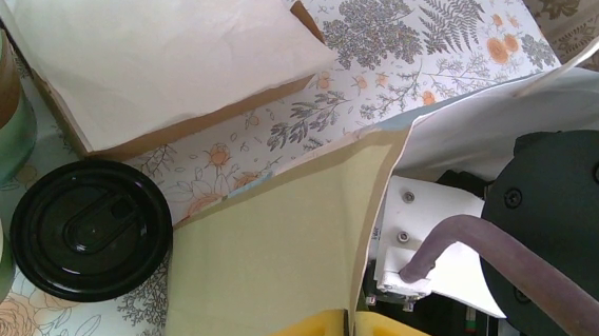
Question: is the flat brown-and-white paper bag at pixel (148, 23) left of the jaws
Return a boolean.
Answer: true

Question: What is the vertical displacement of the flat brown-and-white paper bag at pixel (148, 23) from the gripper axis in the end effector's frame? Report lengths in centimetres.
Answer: 4.5 cm up

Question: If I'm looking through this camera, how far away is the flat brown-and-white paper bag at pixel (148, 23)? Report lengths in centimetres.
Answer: 30.5 cm

